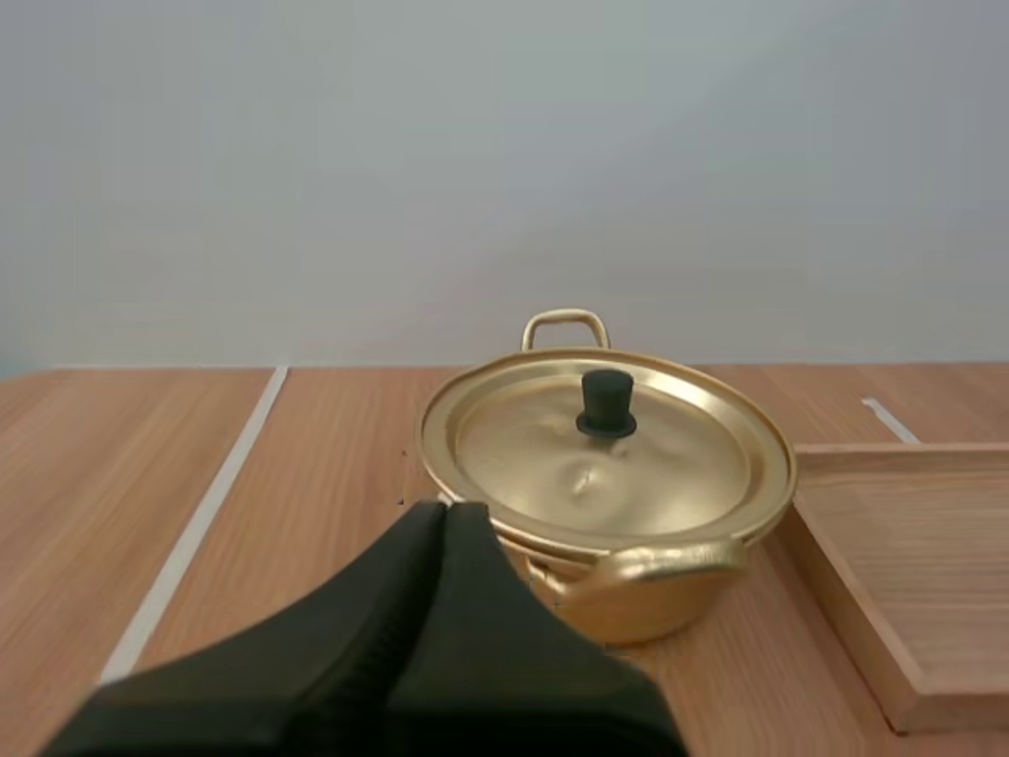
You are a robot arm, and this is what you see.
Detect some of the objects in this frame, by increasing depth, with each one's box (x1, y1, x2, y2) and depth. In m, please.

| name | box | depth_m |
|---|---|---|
| gold pot | [416, 309, 796, 645] | 0.249 |
| wooden tray | [779, 445, 1009, 732] | 0.313 |

